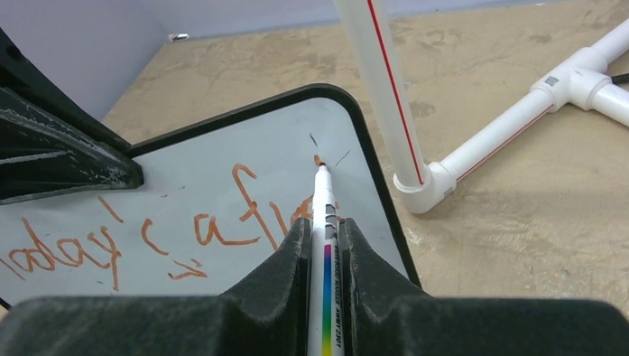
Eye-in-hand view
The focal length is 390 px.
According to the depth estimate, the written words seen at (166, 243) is 24.4cm from the camera.
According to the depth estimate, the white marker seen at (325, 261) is 12.0cm from the camera.
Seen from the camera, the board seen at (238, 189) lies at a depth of 21.5cm.
